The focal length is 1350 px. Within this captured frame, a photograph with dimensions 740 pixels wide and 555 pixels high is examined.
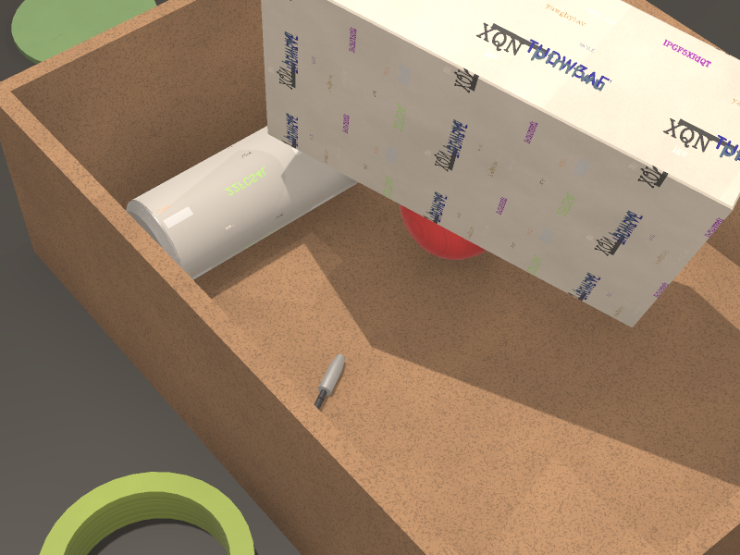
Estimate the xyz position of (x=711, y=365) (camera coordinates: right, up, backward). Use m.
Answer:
(0.176, -0.046, -0.697)

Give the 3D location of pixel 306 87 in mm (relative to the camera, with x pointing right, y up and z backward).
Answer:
(-29, 88, -629)

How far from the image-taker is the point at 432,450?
2.186 ft

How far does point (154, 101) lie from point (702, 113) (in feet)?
1.058

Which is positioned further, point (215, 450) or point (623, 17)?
point (215, 450)

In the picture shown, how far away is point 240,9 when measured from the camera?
2.426 feet

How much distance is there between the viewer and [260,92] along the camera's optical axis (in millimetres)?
790

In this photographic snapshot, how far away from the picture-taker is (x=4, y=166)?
0.806 metres

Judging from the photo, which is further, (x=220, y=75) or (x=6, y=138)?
(x=220, y=75)

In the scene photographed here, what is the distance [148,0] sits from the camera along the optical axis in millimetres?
901

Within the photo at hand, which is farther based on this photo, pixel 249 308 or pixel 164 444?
pixel 249 308

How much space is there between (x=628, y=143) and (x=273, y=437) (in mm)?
192

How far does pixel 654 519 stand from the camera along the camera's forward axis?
0.639 meters

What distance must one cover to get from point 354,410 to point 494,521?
0.304 ft

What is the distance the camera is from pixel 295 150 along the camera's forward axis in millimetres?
734

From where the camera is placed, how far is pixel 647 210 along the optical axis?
1.844 feet

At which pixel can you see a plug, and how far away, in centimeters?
[329, 379], 68.7 centimeters

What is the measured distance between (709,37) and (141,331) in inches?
16.98
